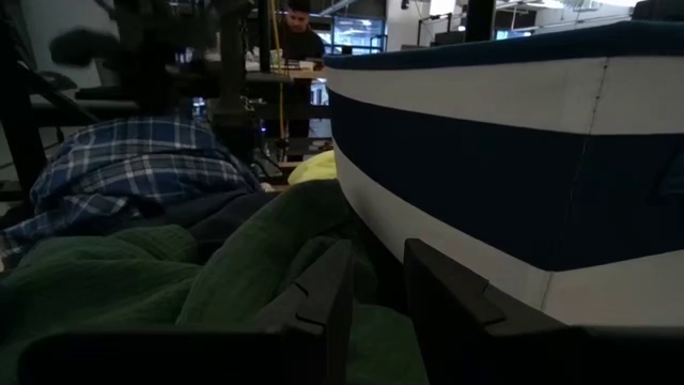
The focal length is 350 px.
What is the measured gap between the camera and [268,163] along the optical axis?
766 mm

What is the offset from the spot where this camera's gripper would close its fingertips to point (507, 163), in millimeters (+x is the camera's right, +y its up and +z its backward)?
(65, 33, -52)

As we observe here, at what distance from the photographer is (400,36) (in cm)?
456.1

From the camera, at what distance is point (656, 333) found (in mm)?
35

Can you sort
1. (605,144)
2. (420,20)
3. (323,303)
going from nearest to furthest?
1. (323,303)
2. (605,144)
3. (420,20)

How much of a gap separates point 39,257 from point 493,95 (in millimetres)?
303

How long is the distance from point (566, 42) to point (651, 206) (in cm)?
7.6

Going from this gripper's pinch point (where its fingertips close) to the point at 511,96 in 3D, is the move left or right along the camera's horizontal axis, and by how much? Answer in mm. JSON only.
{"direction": "right", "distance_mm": 61}

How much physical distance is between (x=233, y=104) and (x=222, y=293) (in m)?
0.560

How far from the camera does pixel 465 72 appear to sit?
0.164 m

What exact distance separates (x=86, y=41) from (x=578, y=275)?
0.457 m

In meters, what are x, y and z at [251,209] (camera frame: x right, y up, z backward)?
(-0.095, -0.015, -0.353)

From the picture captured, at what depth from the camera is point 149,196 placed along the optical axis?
0.368 meters

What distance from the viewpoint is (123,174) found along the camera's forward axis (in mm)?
375

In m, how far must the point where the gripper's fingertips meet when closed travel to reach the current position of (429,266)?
0.028

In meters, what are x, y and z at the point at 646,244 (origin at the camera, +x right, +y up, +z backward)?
(0.130, -0.021, -0.147)

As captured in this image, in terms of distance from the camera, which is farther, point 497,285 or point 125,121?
point 125,121

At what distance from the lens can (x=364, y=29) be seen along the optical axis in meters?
4.552

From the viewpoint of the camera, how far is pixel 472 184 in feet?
0.599

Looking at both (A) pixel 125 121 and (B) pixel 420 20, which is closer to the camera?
(A) pixel 125 121

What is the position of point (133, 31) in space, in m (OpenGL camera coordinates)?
(-0.244, 0.187, -0.394)

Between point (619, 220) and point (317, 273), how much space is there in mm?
139

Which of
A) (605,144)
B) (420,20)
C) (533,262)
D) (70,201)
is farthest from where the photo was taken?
(420,20)

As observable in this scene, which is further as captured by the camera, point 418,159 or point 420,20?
point 420,20

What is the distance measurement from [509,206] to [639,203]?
49 mm

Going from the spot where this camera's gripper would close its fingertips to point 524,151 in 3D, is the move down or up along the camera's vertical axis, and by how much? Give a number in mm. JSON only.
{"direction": "up", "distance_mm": 38}

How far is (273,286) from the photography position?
0.203 metres
